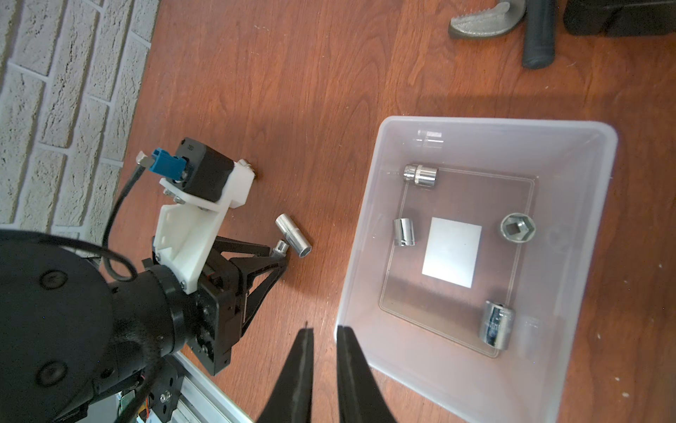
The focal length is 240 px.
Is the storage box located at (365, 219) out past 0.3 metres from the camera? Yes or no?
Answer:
No.
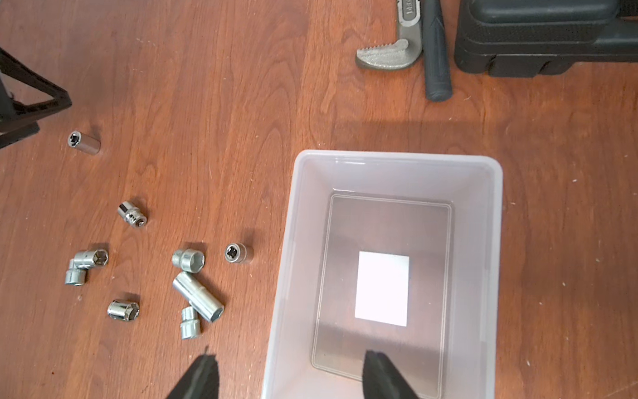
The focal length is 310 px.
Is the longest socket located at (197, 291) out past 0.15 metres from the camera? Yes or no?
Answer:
Yes.
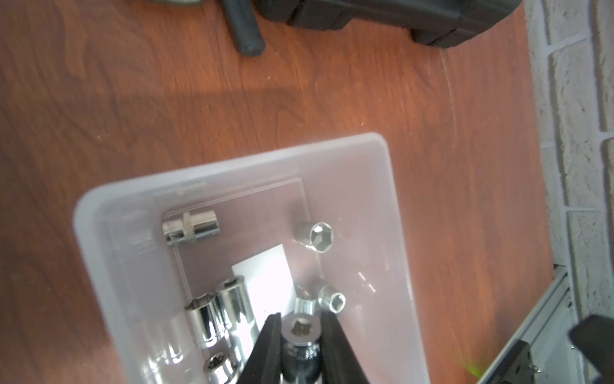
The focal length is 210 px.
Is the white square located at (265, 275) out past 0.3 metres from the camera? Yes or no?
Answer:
No.
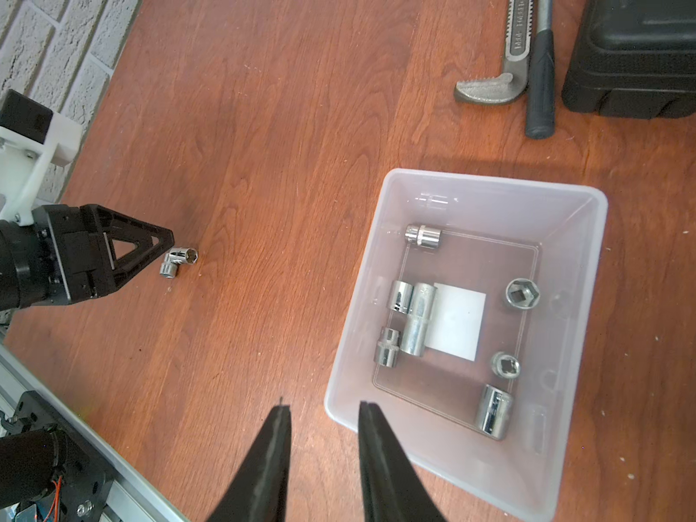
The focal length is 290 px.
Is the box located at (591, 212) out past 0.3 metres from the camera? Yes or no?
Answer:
No.
